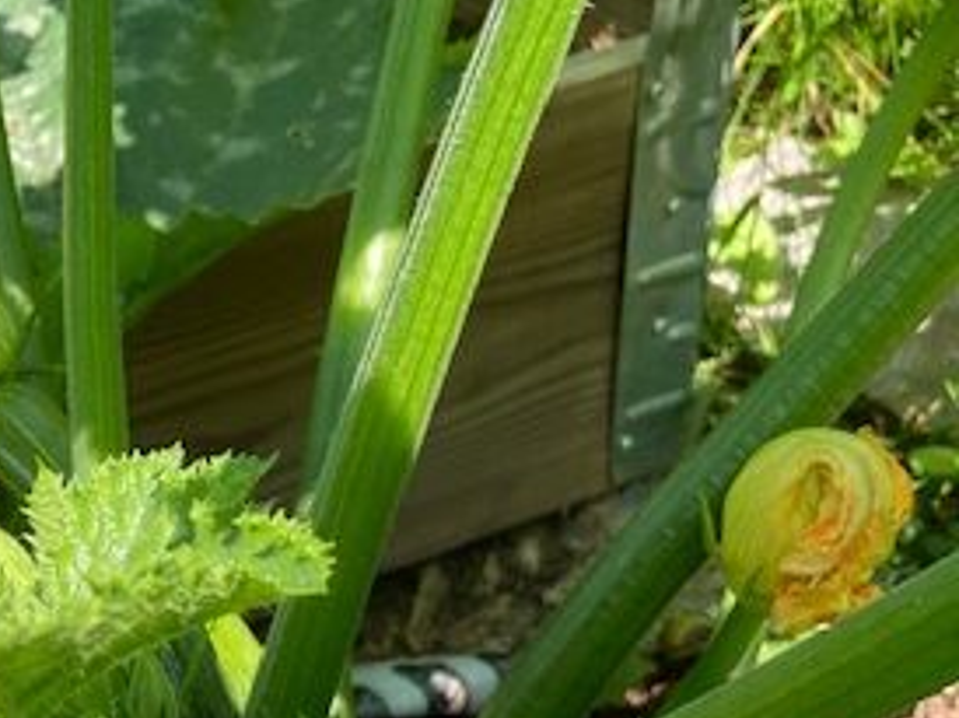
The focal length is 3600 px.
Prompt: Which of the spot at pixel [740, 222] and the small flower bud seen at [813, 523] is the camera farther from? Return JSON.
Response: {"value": "spot at pixel [740, 222]"}

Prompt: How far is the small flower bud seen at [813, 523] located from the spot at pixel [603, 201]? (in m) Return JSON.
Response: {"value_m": 0.40}

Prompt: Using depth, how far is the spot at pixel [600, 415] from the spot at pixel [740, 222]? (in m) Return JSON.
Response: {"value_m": 0.15}

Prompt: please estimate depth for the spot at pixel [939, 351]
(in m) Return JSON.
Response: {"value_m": 1.59}

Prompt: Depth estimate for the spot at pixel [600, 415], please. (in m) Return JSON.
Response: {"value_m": 1.54}

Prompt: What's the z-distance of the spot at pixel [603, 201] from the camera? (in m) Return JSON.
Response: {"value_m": 1.47}

